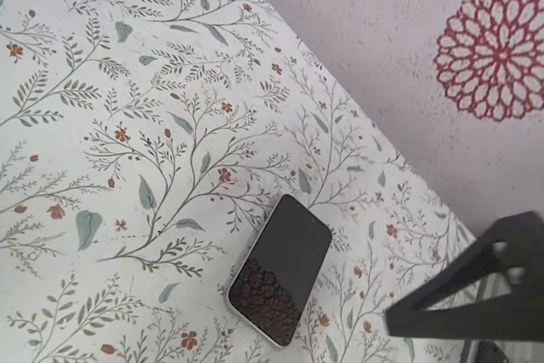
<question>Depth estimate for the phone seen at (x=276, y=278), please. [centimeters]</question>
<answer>38.1</answer>
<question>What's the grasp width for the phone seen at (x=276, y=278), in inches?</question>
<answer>2.6</answer>
